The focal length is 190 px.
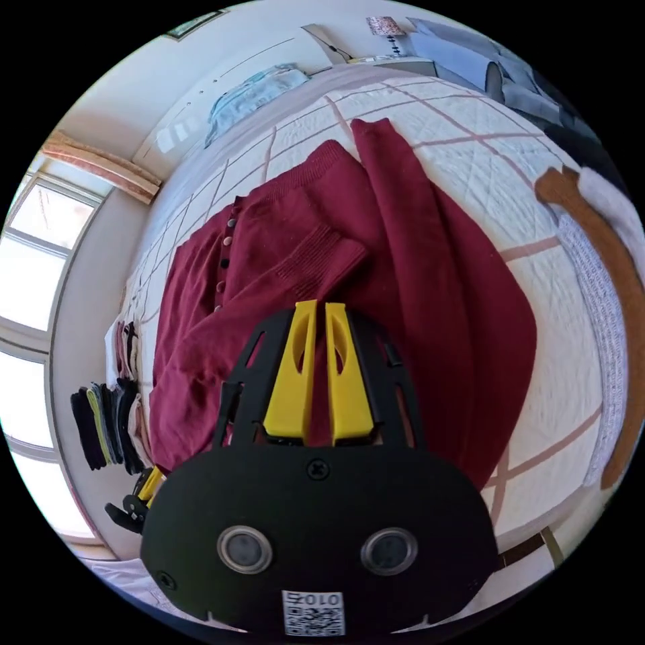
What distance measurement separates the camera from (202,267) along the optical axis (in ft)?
1.00

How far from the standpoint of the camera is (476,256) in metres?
0.13

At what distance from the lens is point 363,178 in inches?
7.40

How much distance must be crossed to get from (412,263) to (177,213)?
3.061 ft

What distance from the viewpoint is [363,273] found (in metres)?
0.18

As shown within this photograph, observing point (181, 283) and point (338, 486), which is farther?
point (181, 283)

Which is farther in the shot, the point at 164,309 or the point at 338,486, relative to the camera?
the point at 164,309

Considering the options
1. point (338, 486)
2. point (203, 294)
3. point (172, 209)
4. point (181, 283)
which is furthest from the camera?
point (172, 209)

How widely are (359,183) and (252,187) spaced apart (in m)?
0.29

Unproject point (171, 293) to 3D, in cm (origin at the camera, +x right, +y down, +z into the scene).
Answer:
(-38.6, -9.1, 38.5)

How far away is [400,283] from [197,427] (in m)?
0.37

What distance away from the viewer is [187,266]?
357 millimetres

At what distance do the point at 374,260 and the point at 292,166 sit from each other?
30.7 cm

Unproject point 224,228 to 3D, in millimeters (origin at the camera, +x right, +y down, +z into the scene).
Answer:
(-196, -200, 316)

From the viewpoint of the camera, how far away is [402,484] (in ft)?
0.13

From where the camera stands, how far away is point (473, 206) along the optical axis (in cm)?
15.0

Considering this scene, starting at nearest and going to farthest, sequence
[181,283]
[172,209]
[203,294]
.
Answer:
1. [203,294]
2. [181,283]
3. [172,209]

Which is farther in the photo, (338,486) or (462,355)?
(462,355)

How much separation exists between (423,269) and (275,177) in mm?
336

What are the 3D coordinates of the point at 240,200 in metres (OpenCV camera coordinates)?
(-0.174, -0.270, 0.320)

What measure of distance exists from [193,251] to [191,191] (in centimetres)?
54.6

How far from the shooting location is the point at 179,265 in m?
0.40

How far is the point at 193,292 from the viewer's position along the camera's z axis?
0.30 m
